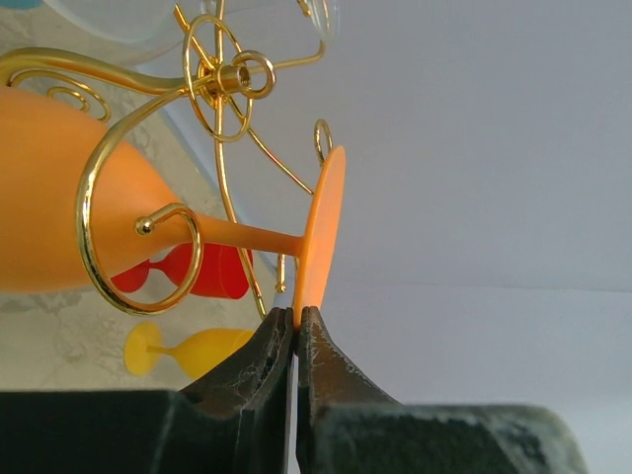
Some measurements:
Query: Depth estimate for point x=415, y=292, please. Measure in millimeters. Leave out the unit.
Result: 979
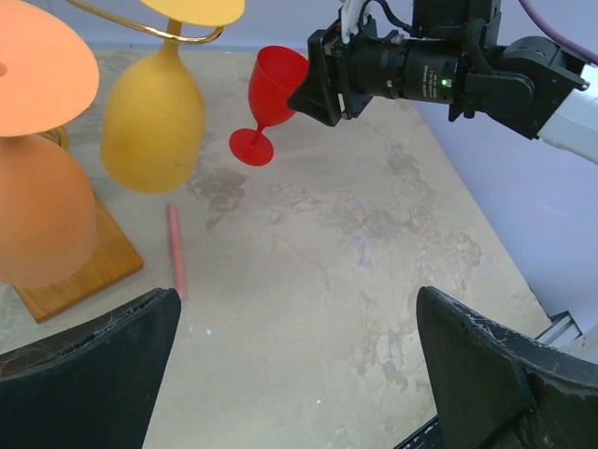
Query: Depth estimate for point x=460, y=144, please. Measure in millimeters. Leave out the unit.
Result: 883
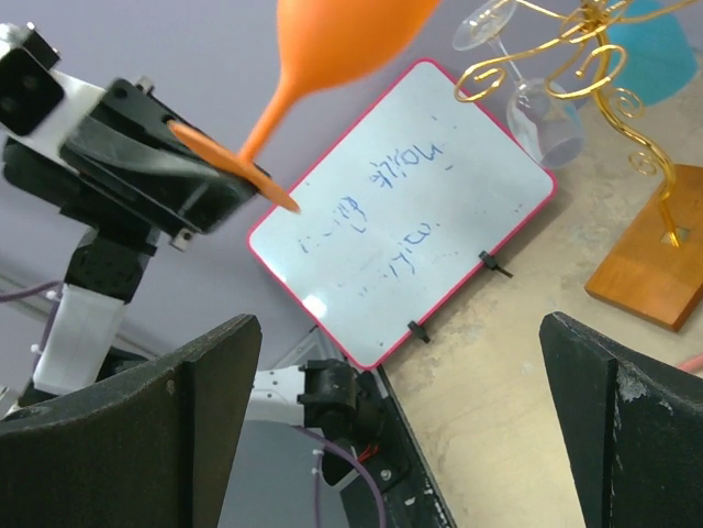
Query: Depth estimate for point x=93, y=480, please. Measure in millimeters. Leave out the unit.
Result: 74
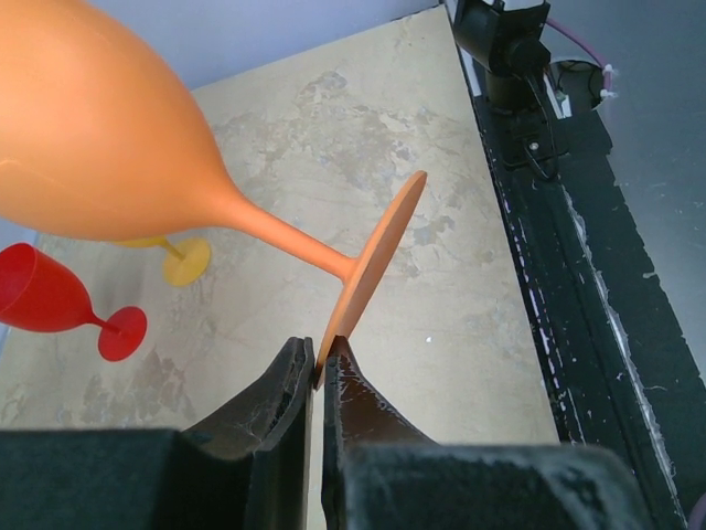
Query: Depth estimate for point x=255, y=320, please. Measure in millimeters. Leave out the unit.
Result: 552
